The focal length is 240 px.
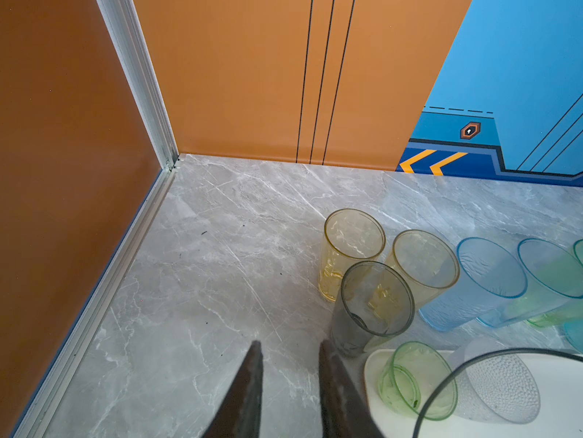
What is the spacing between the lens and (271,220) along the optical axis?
1.704ft

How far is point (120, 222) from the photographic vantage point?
50.6 cm

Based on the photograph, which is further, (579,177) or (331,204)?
(579,177)

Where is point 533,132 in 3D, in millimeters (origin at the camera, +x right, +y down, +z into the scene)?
(586, -195, 589)

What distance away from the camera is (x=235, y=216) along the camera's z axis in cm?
51.8

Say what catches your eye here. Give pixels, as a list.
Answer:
- clear dimpled glass (500,387)
- short green glass (418,379)
- smoky grey glass (375,299)

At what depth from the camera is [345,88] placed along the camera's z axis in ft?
1.746

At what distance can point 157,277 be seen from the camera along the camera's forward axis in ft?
1.390

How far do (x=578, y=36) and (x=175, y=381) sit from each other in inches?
34.51

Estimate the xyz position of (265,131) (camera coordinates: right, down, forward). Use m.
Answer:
(-0.067, -0.205, 0.611)

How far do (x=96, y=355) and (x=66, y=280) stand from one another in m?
0.124

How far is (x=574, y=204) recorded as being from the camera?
61.8 centimetres

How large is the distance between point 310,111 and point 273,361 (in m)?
0.483

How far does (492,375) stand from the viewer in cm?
27.3

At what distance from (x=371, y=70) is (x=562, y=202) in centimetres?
58.4

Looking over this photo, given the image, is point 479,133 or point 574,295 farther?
point 479,133

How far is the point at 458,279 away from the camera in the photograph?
312mm
